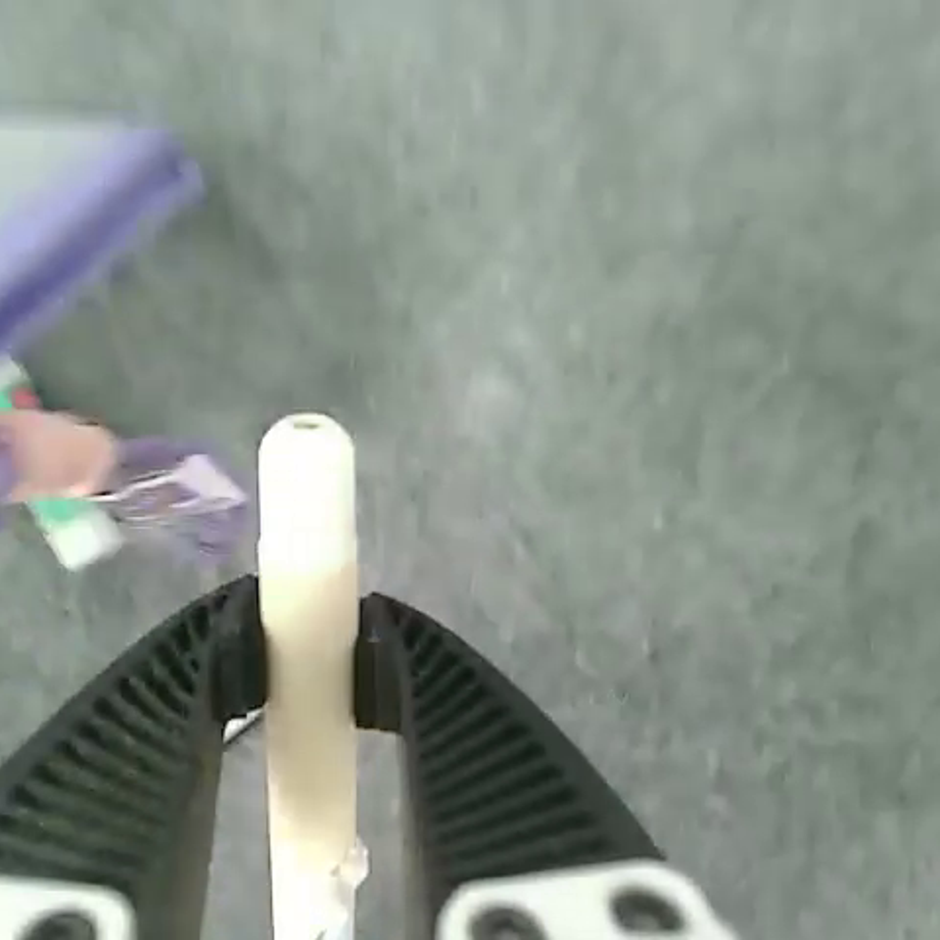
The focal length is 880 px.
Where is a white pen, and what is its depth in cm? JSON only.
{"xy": [308, 517], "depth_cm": 12.0}
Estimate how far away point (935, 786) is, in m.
0.281
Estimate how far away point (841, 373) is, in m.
0.283
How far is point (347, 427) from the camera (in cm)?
28.5
